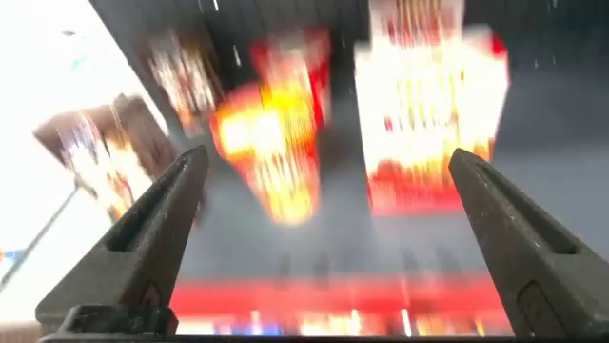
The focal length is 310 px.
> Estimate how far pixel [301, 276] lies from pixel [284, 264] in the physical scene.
2.0 cm.
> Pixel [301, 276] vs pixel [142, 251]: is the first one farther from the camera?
Yep.
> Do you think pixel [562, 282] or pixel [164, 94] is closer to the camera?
Pixel [562, 282].
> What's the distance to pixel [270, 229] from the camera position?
30.7 cm.
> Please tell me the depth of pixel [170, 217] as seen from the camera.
9.1 cm.
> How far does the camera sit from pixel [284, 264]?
27.8 cm.
